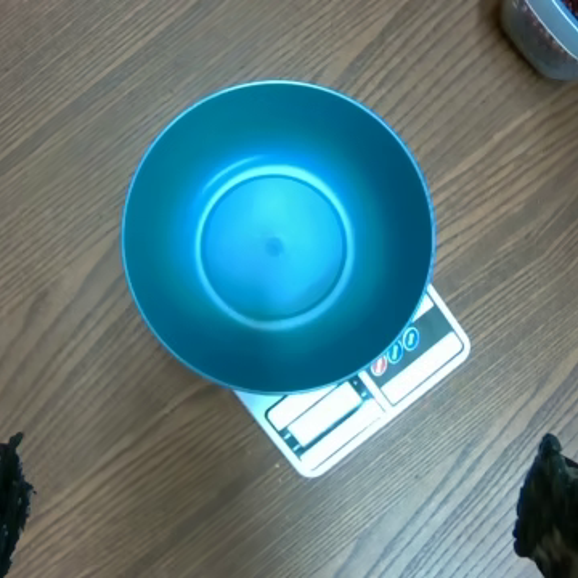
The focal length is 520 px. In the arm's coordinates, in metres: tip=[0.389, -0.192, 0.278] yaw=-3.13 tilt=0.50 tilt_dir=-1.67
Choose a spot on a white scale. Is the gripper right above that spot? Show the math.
White scale: at (320, 423)
Spot straight below the gripper: (257, 364)
Error right in the image: about 0.045 m
Error up in the image: about -0.046 m
Image right, in the arm's axes = (cos(yaw), sin(yaw)) = (cos(-3.13), sin(-3.13)) = (-1.000, -0.012)
Image up, in the arm's axes = (-sin(yaw), cos(yaw)) = (0.012, -1.000)
Move = error right * image right + error up * image up = 0.045 * (-1.000, -0.012) + (-0.046) * (0.012, -1.000) = (-0.046, 0.045) m
New position = tip + move = (0.389, -0.192) + (-0.046, 0.045) = (0.343, -0.147) m
Length of the move = sqrt((-0.046)^2 + 0.045^2) = 0.064 m
Lined up (within 0.02 m)? 0.064 >= 0.02, so no
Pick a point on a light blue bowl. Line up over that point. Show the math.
Light blue bowl: at (281, 240)
Spot straight below the gripper: (257, 364)
Error right in the image: about 0.016 m
Error up in the image: about 0.078 m
Image right, in the arm's axes = (cos(yaw), sin(yaw)) = (cos(-3.13), sin(-3.13)) = (-1.000, -0.012)
Image up, in the arm's axes = (-sin(yaw), cos(yaw)) = (0.012, -1.000)
Move = error right * image right + error up * image up = 0.016 * (-1.000, -0.012) + 0.078 * (0.012, -1.000) = (-0.015, -0.078) m
New position = tip + move = (0.389, -0.192) + (-0.015, -0.078) = (0.374, -0.270) m
Length of the move = sqrt((-0.015)^2 + (-0.078)^2) = 0.079 m
Lined up already (within 0.02 m)? 0.079 >= 0.02, so no
